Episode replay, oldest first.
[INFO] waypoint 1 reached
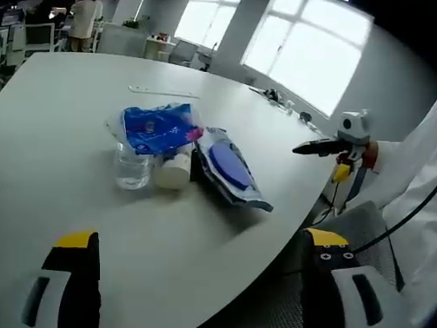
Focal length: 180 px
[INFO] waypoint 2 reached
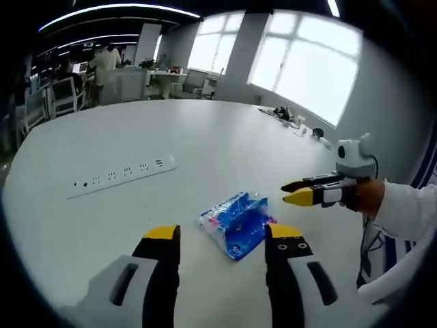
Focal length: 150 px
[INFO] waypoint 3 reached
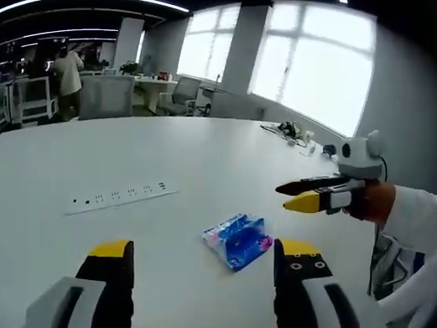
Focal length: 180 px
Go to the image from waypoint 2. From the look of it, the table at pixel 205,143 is 0.466 meters from the camera.
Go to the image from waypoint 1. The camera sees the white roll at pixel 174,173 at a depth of 0.252 meters.
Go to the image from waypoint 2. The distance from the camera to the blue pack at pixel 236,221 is 0.229 meters.
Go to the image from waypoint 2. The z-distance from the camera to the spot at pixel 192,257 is 0.185 meters.
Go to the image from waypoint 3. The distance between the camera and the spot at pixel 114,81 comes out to 1.169 meters.
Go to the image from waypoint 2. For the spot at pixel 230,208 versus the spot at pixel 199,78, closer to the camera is the spot at pixel 230,208.
